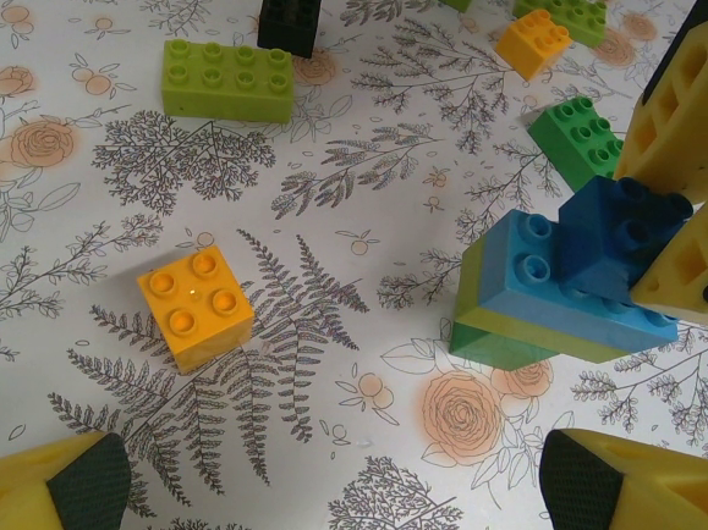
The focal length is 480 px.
Need the farther of the green brick at (577, 137) and the loose orange-yellow lego brick at (195, 305) from the camera. The green brick
Work out how far the black brick at (290, 15) is from the loose orange-yellow lego brick at (195, 305). 7.1 inches
Tell me how wide the lime-green long brick at (229, 78) is. 1.4 inches
Is the orange brick at (534, 40)'s width under 3.2 inches? Yes or no? Yes
The lime-green long brick at (229, 78) and the orange brick at (534, 40): which one is nearer to the camera? The lime-green long brick
What distance is there between the orange brick at (534, 40) and the lime-green long brick at (229, 78)? 7.5 inches
